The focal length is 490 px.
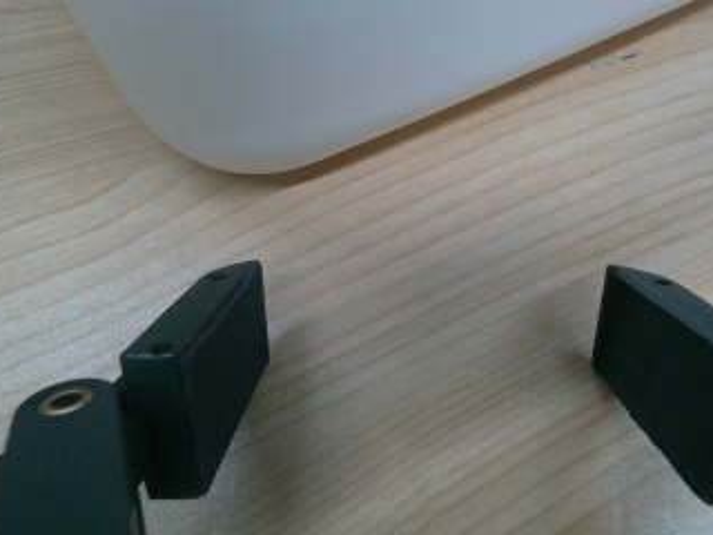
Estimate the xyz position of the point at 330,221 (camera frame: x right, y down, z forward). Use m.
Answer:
(-0.006, -0.012, 0.124)

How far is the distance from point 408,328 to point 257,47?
0.066 metres

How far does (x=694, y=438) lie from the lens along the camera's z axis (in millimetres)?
61

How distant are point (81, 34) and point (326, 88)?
0.354ft

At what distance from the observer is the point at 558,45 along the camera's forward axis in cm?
12.8

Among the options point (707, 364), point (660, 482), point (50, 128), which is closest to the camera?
point (707, 364)

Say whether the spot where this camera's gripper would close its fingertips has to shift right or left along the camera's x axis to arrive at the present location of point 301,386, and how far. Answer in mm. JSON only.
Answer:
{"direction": "left", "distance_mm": 28}

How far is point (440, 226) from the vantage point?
0.122 metres

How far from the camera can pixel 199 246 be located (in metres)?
0.122

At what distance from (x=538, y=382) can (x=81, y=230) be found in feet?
0.380

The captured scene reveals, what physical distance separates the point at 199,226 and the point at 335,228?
3.4 centimetres

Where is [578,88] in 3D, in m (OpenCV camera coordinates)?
(0.068, -0.055, 0.144)

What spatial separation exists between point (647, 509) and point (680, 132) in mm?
104

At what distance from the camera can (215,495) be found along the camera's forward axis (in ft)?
0.312

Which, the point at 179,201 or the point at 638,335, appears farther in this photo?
the point at 179,201

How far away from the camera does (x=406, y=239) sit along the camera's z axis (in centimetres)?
12.1

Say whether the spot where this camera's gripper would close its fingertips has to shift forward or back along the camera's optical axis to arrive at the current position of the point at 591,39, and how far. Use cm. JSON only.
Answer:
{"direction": "forward", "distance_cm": 2.0}

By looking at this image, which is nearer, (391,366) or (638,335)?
(638,335)

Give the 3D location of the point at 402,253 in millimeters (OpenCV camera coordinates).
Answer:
(11, -4, 119)

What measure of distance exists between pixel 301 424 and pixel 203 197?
6.5 centimetres

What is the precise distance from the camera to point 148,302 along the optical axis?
115 millimetres

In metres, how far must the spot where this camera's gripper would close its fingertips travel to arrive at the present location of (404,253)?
0.014

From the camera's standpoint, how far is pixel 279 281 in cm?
11.7

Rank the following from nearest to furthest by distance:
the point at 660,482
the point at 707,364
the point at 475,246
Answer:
the point at 707,364 → the point at 660,482 → the point at 475,246

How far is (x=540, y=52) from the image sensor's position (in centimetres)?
12.6

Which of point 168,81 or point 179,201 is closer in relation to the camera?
point 168,81

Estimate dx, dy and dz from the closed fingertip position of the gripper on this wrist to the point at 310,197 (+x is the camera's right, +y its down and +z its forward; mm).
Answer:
(-28, -26, 15)
